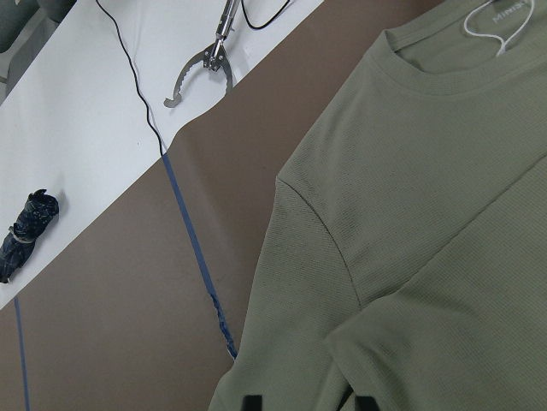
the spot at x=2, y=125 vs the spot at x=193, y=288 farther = The spot at x=2, y=125
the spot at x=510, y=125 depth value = 11.5 in
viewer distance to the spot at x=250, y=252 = 16.0 in
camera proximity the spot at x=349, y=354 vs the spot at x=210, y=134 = The spot at x=349, y=354
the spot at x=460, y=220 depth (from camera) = 11.8 in
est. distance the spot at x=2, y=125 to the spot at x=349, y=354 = 46.5 in
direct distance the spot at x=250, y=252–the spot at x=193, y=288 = 3.4 in
